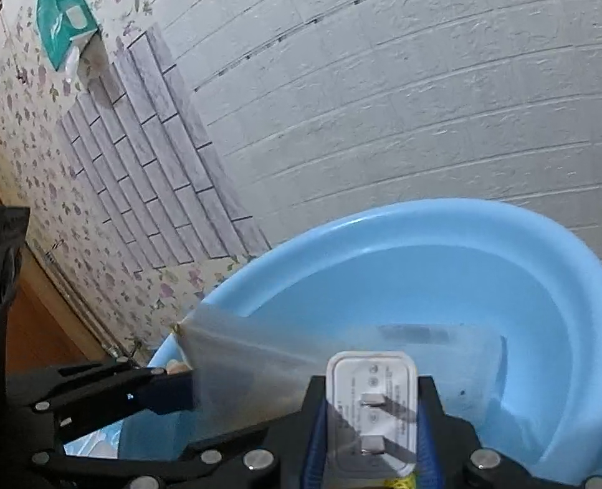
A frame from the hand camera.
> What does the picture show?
A black gripper holds a white plug-in charger in front of a light blue basin with a translucent plastic bag in it, near a wall with brick-patterned and floral coverings.
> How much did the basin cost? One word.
Unknown
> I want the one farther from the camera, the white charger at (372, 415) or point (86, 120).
Point (86, 120) is more distant.
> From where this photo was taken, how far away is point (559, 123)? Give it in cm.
I'd estimate 45.4 centimetres.
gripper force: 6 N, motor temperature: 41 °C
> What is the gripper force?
6 N
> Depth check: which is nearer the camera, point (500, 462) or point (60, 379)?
Going with point (500, 462).
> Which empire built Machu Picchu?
The Inca Empire built Machu Picchu.
